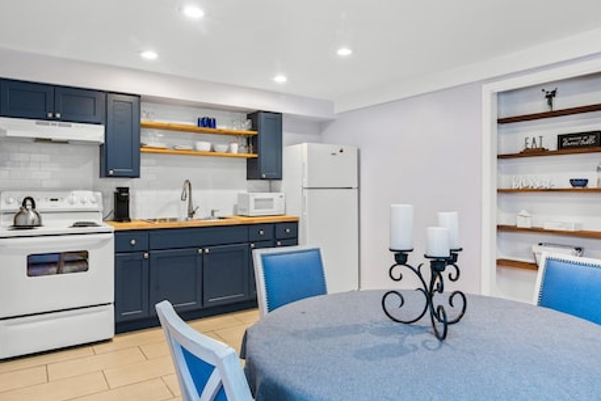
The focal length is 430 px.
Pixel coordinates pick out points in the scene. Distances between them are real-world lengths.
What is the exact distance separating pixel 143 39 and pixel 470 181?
2.96 metres

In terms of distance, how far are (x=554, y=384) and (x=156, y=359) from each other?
2.75 meters

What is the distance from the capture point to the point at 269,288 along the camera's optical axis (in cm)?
230

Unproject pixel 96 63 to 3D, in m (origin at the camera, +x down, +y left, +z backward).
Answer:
(-1.20, 1.79, -3.74)

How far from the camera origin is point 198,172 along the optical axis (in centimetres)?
471

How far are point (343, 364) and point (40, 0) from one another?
2.71m

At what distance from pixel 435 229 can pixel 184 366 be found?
0.97 meters

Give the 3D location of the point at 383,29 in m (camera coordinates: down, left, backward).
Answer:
(-1.20, -0.59, -3.01)

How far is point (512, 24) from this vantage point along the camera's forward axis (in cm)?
292

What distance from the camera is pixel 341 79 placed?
4328mm

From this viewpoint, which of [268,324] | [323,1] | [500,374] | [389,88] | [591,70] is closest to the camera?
[500,374]

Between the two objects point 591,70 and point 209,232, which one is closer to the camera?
point 591,70

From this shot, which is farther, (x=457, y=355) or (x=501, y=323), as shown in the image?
(x=501, y=323)

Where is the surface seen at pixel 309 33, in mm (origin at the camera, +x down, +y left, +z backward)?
(-1204, -61, -3072)

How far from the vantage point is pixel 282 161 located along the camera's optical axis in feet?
16.5

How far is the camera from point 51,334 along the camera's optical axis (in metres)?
3.25

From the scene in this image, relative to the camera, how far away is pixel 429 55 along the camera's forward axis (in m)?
3.59

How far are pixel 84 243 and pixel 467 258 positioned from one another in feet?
10.7

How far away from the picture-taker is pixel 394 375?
122cm

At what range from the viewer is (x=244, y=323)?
13.3ft

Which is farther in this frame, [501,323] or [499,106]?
[499,106]

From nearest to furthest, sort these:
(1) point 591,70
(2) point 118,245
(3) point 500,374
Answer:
(3) point 500,374, (1) point 591,70, (2) point 118,245

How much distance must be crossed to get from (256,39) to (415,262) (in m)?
2.63
